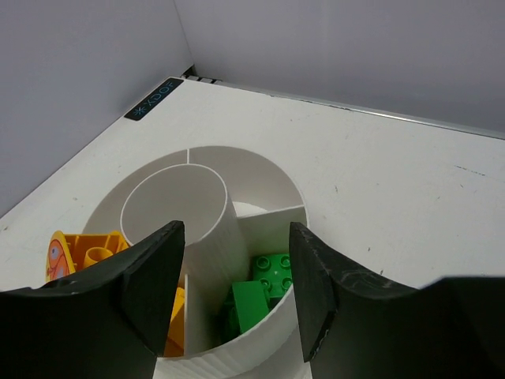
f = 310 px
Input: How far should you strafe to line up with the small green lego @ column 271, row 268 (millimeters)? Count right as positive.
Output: 22
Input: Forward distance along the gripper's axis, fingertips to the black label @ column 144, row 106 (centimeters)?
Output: 31.3
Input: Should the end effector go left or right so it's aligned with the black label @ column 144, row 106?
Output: left
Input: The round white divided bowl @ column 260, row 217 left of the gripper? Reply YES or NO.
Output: NO
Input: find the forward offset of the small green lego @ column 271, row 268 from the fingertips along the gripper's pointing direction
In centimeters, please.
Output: 1.0
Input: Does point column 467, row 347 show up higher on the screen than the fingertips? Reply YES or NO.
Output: NO
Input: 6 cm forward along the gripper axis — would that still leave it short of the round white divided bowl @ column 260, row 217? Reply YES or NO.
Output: NO
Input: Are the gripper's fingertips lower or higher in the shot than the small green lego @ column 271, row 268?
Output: higher
